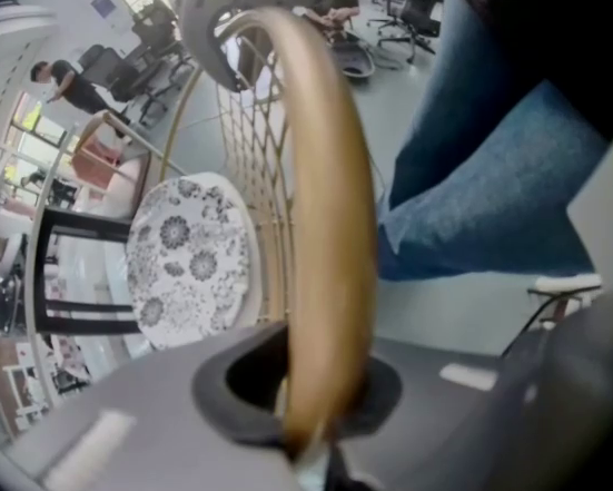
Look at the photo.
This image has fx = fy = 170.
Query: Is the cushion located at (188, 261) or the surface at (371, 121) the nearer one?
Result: The cushion located at (188, 261), by the look of it.
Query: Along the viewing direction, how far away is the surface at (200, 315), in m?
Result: 0.260 m from the camera.
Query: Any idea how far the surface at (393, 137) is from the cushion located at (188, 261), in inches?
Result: I get 44.5 in.
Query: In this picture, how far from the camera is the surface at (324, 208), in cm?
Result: 7.3 cm, roughly.
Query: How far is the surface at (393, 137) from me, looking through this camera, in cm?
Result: Estimated at 81.4 cm.
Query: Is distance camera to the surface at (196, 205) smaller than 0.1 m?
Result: no
